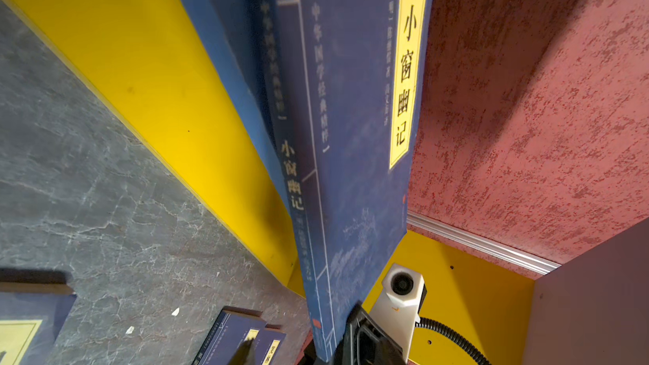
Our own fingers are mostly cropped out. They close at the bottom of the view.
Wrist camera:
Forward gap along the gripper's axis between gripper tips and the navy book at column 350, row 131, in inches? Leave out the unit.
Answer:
2.2
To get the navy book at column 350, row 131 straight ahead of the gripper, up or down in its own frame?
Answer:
up
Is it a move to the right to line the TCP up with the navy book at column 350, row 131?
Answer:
yes
